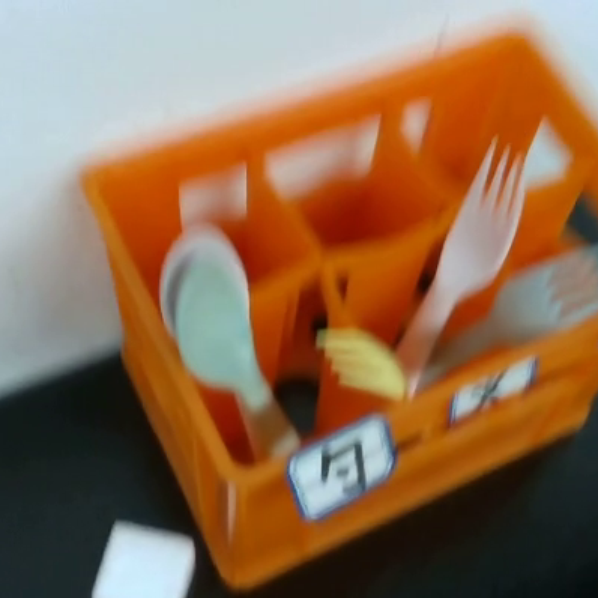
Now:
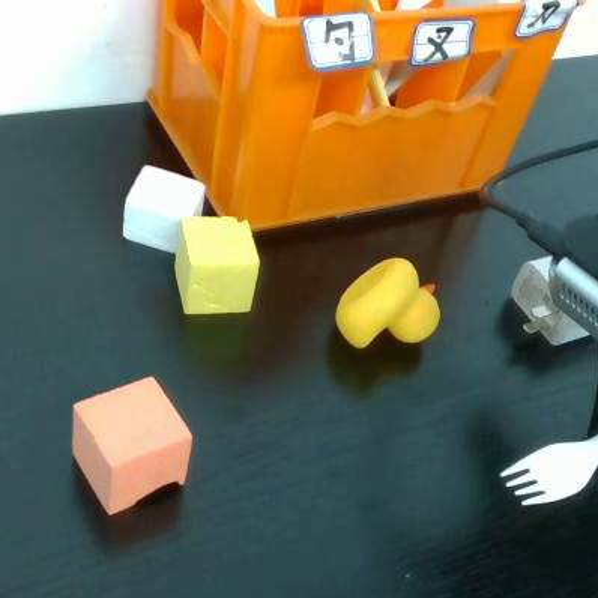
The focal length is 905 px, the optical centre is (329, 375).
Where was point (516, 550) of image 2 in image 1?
out of view
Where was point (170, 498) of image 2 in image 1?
out of view
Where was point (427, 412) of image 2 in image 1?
out of view
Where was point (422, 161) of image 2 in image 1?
[477, 452]
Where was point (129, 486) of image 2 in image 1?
out of view
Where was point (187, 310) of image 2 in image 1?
out of view
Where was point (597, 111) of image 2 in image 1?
out of view
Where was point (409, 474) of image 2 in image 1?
out of view
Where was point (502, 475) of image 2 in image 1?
out of view
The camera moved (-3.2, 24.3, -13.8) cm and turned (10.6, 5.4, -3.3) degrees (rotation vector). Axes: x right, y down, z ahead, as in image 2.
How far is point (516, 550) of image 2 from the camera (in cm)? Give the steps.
Same point in image 1: out of view, so can't triangulate
Depth ≈ 41.7 cm
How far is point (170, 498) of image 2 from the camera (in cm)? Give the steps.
Same point in image 1: out of view, so can't triangulate
Depth ≈ 39.8 cm
